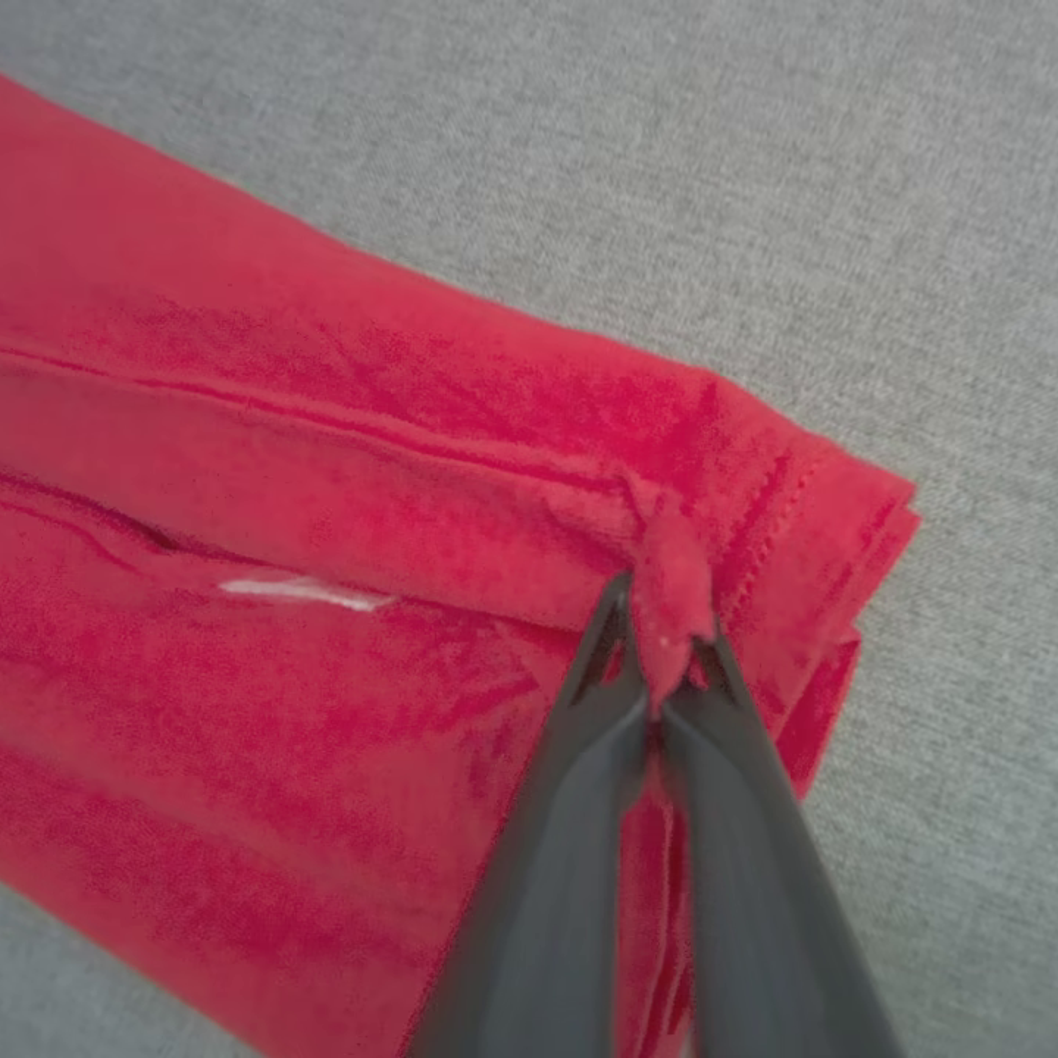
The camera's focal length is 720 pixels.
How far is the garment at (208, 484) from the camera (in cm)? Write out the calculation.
Physical size ~ 13.0 cm
Opposite edges: (30, 896), (318, 233)
Size in the image = sqrt((318 - 30)**2 + (896 - 233)**2) = 723 px
Distance = focal length * physical size / size in the image = 720 * 13.0 / 723 = 12.9 cm
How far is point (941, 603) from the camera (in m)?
0.128
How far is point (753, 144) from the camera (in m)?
0.145
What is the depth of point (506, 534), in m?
0.123
